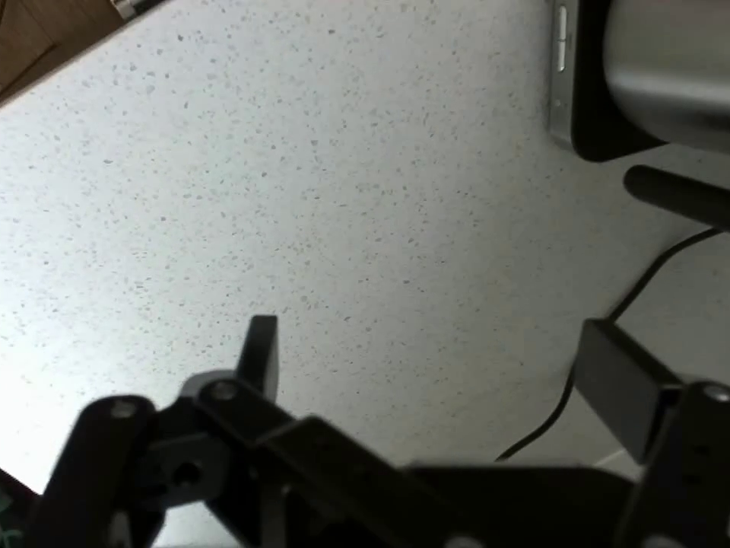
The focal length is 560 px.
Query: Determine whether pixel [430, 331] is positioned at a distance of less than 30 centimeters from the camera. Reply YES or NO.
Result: NO
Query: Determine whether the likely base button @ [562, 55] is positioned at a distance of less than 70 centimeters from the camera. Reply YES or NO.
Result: YES
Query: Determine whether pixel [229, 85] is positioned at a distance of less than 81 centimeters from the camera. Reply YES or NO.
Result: YES
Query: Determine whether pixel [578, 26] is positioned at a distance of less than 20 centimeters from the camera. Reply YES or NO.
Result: NO
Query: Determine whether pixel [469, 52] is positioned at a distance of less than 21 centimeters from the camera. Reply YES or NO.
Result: NO
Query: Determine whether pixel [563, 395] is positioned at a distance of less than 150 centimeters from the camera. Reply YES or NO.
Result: YES
